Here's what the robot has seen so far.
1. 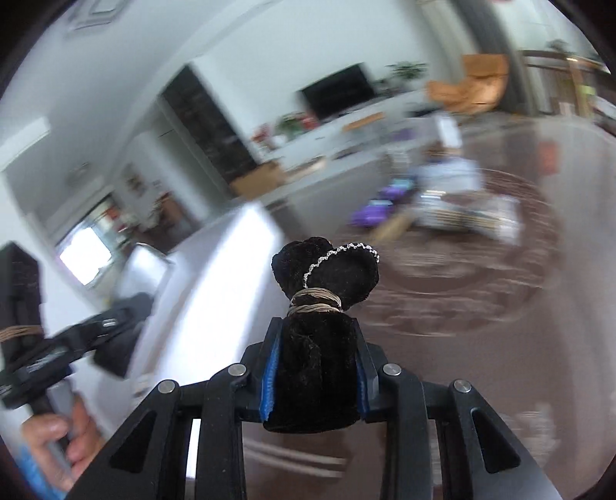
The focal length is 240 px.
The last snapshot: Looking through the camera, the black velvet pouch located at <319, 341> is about 0.09 metres away.
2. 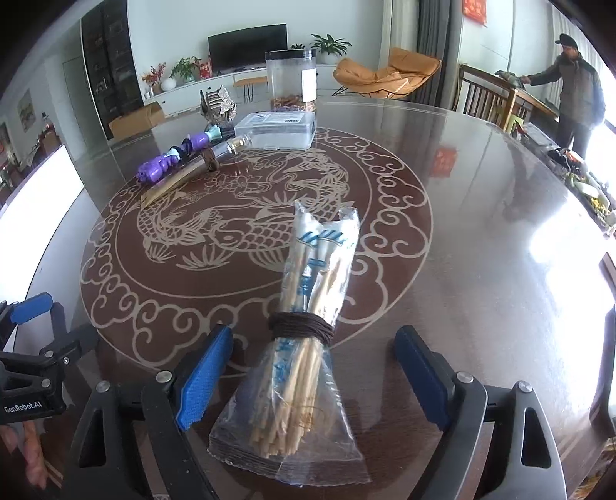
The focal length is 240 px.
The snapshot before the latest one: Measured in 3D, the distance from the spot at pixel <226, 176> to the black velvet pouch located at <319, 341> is 3.74 metres.
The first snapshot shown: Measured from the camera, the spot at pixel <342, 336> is 0.09 metres away.
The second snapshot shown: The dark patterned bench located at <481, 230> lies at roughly 0.17 metres from the camera.
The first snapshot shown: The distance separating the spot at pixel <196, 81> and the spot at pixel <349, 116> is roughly 2.19 metres.
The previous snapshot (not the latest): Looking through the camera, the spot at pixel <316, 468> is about 0.14 metres away.
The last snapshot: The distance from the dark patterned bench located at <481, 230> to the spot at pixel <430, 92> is 2.54 metres.
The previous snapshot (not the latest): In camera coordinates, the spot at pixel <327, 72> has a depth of 2.14 metres.
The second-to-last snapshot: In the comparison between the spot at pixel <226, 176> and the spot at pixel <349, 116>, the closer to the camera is the spot at pixel <349, 116>.
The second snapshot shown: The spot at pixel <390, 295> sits 0.14 metres from the camera.
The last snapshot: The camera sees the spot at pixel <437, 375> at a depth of 0.07 metres.
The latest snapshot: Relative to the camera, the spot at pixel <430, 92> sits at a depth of 1.71 metres.
